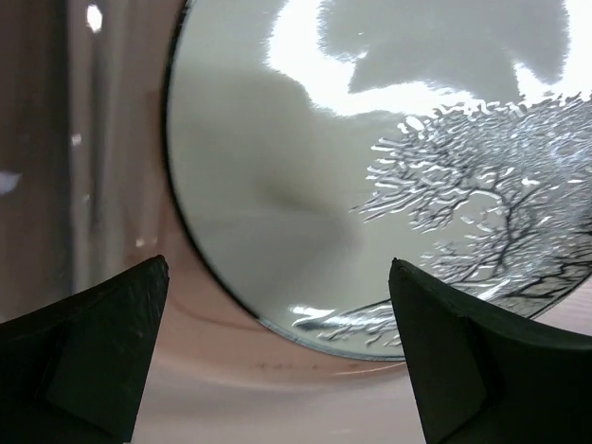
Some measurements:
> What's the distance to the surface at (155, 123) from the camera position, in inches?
6.5 in
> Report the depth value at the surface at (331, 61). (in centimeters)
14.5 cm
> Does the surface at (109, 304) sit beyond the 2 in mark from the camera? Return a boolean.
True
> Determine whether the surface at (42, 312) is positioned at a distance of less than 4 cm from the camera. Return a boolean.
False
